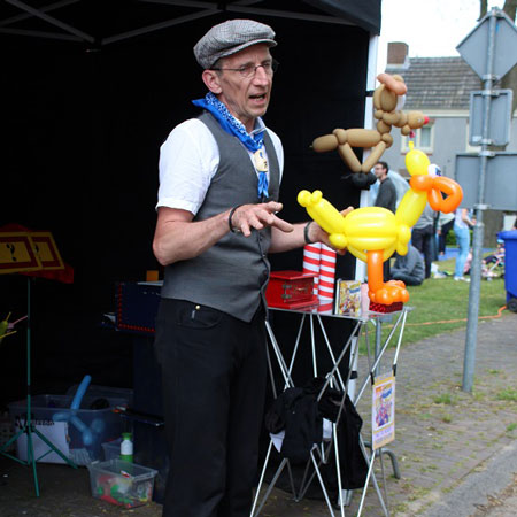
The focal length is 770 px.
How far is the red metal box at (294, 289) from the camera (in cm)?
391.4
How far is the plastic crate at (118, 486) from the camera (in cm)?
415.2
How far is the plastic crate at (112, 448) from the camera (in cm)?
448.4
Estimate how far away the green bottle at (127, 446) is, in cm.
434.8
